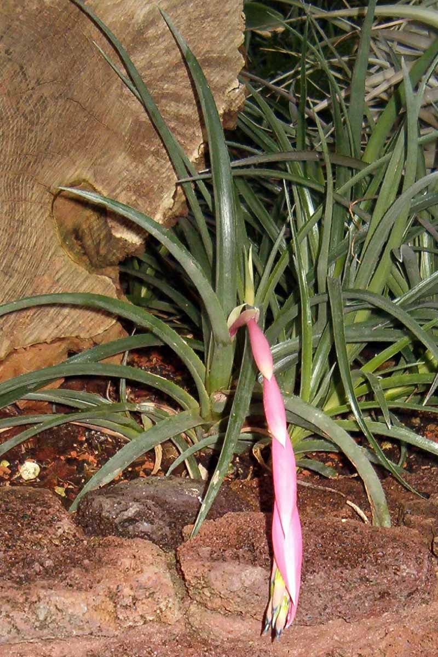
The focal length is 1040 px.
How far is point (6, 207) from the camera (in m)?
0.832
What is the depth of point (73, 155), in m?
0.865
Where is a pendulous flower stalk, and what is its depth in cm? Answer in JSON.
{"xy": [282, 487], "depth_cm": 60.1}
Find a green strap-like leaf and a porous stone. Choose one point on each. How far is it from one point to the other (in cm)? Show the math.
Green strap-like leaf: at (231, 432), depth ≈ 73.8 cm
Porous stone: at (152, 508), depth ≈ 77.9 cm
Difference across the image ≈ 8.4 cm
Depth difference = 77.9 - 73.8 = 4.1 cm
Distance = √(difference across the image² + depth difference²) = √(8.4² + 4.1²) = 9.3 cm
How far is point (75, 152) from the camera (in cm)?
86.6
